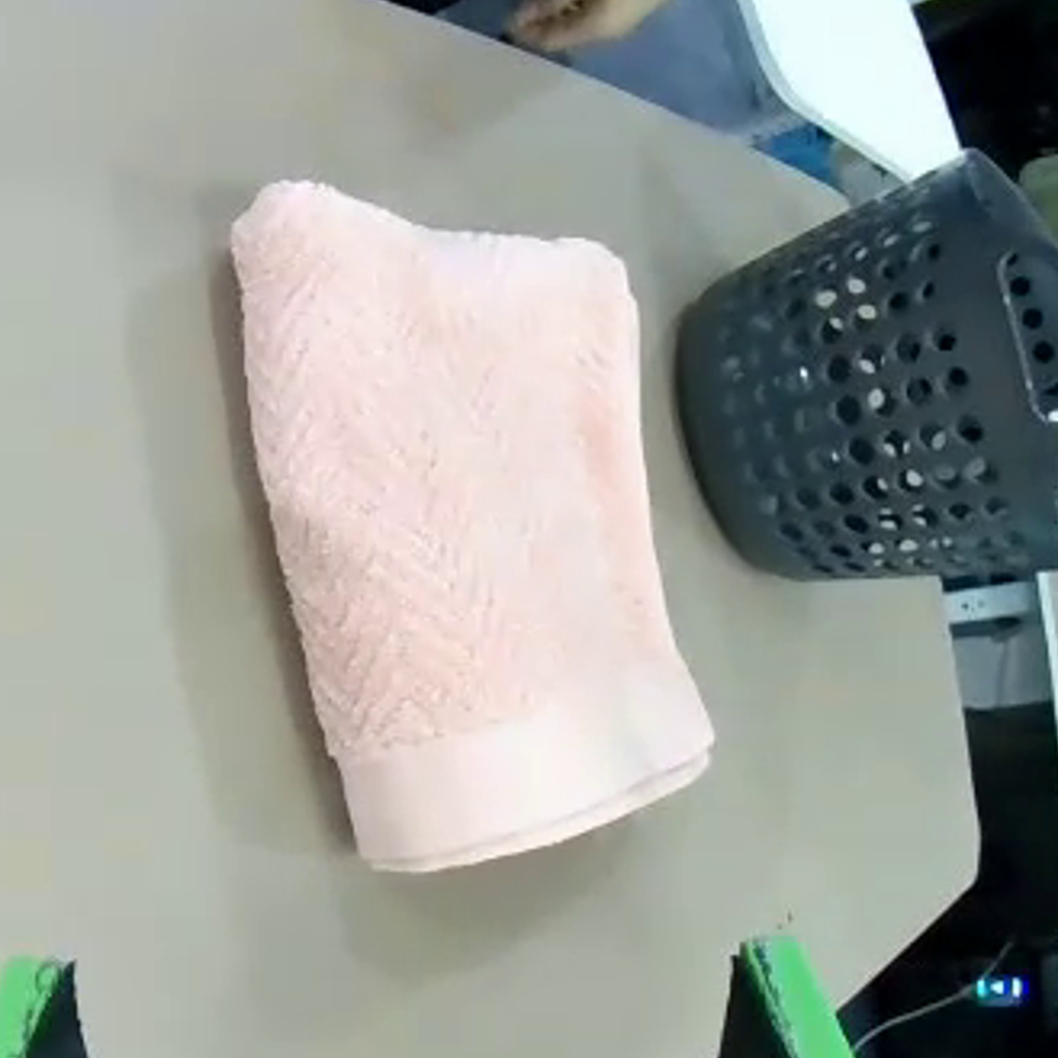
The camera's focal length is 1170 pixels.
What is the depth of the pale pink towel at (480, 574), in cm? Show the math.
Actual span ≈ 23.3 cm
Endpoints: (418, 227), (529, 848)
Apparent span = sqrt((529 - 418)^2 + (848 - 227)^2) = 631 px
Distance = focal length * actual span / apparent span = 1170 * 23.3 / 631 = 43.2 cm
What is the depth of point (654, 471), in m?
0.618
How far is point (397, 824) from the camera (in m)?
0.395
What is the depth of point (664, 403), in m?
0.636
